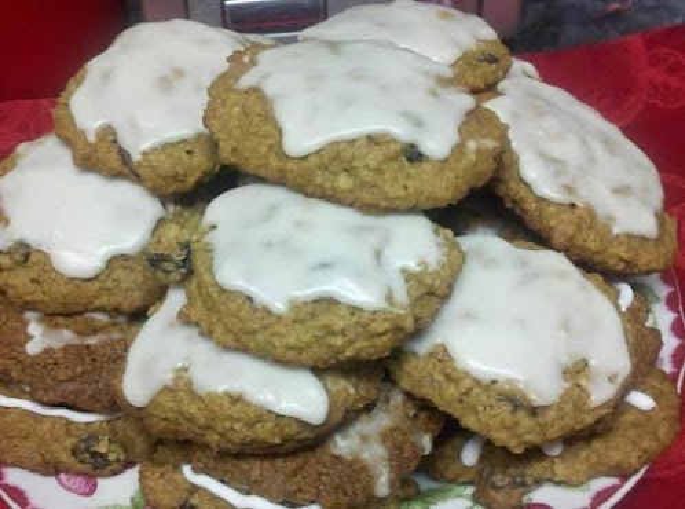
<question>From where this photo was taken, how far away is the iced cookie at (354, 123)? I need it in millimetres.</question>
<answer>Approximately 418mm.</answer>
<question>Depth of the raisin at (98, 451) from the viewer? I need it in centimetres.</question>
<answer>Approximately 45.1cm.</answer>
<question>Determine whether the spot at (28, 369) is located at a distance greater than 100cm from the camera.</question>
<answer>No.</answer>
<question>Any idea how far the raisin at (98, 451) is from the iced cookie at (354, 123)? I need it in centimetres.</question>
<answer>Approximately 11.9cm.</answer>
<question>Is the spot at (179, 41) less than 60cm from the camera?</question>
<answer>Yes.</answer>
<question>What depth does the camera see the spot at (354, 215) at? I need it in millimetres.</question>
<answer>Approximately 420mm.</answer>
